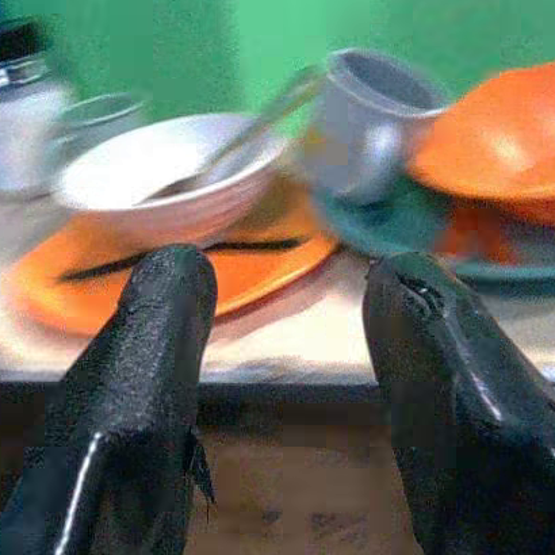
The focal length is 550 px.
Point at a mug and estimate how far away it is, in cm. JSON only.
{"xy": [379, 104], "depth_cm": 33.3}
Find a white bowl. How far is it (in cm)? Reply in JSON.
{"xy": [163, 152], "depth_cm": 44.3}
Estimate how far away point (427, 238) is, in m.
0.34
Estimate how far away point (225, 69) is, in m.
0.55
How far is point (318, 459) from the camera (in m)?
0.48
